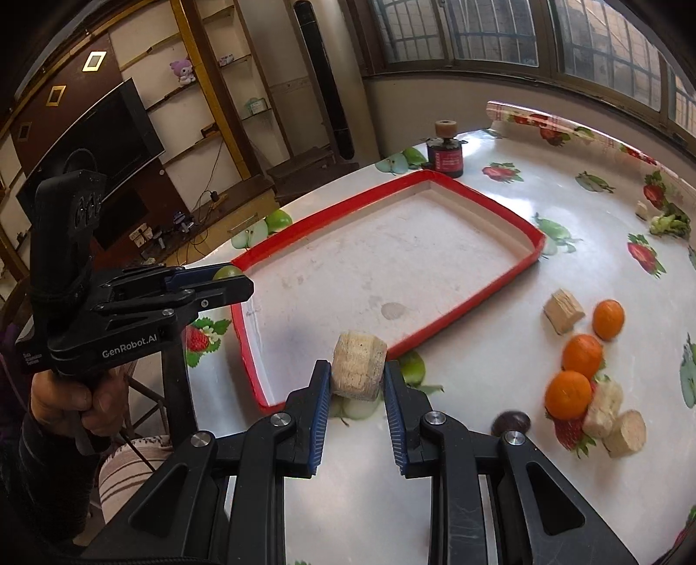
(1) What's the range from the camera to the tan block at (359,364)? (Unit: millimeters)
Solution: 111
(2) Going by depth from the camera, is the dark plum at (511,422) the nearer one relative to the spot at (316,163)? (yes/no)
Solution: Yes
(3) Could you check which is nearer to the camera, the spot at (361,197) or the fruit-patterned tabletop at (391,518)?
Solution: fruit-patterned tabletop at (391,518)
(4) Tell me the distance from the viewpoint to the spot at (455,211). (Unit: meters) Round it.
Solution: 0.31
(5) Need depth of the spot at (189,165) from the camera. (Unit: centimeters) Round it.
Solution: 154
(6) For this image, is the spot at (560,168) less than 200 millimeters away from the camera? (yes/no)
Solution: No
